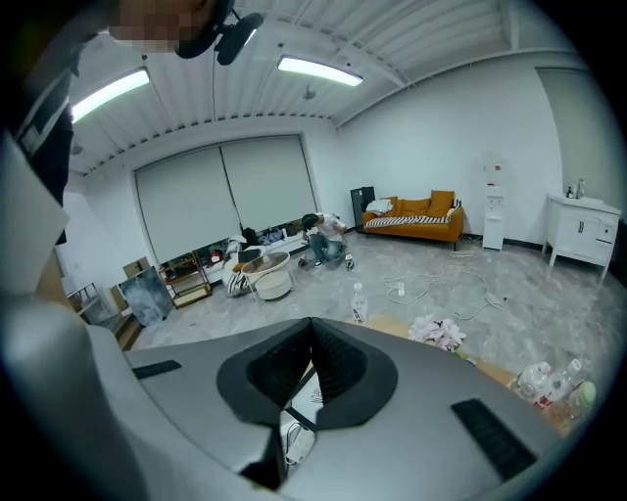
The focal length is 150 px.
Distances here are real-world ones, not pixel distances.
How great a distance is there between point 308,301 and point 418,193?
2673mm

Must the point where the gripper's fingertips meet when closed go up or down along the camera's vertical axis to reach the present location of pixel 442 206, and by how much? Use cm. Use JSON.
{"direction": "up", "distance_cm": 70.8}

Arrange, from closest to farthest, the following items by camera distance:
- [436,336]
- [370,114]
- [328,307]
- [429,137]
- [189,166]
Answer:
[436,336], [328,307], [429,137], [189,166], [370,114]

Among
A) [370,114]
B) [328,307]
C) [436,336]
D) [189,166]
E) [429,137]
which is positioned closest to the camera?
[436,336]

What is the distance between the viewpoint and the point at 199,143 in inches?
75.15

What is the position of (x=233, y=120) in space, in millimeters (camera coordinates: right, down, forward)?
(-1501, -2394, 2057)

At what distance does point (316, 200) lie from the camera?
3353 mm

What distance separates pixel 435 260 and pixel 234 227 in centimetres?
334.1

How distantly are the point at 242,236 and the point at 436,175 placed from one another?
361.8 centimetres

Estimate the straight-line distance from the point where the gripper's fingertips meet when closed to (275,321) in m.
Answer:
1.465

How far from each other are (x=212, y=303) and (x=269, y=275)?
1.227 meters

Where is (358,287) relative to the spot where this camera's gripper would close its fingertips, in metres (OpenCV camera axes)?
(0.168, 0.088, 0.413)

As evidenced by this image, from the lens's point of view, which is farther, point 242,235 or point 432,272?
point 242,235

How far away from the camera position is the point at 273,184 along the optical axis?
9.551 ft

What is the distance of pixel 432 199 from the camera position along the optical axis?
1.993 m

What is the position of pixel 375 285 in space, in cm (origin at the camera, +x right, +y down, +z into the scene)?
(67.4, 40.2, 152.7)

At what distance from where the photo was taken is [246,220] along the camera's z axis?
2.782 meters

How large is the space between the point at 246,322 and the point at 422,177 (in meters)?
3.442

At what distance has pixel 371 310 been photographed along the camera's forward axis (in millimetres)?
1205

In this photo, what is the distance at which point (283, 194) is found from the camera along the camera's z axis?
9.984ft

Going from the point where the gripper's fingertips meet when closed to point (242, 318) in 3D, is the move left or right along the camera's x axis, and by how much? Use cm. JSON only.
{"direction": "left", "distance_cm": 79.9}

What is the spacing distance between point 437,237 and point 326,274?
5.562ft

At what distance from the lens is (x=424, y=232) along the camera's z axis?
75.12 inches

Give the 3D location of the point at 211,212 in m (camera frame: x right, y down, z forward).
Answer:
(-1.928, -0.671, 2.422)

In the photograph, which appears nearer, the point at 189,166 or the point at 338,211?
the point at 189,166

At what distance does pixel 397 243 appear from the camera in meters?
2.401

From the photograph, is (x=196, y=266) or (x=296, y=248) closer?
(x=196, y=266)
